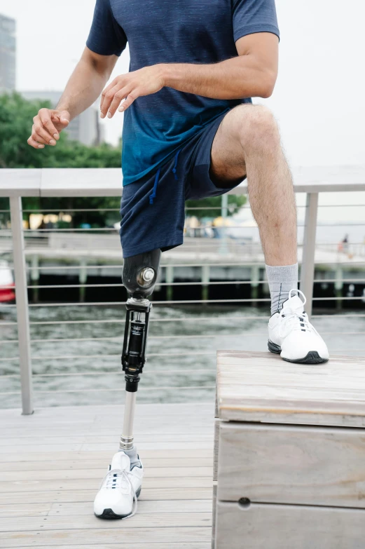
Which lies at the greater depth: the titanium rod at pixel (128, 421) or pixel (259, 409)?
It would be the titanium rod at pixel (128, 421).
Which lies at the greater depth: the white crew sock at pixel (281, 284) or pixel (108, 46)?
It would be pixel (108, 46).
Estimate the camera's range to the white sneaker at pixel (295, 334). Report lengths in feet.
The depth is 6.5 ft.
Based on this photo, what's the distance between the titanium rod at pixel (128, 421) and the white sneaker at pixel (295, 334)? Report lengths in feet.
Roughly 1.8 ft.
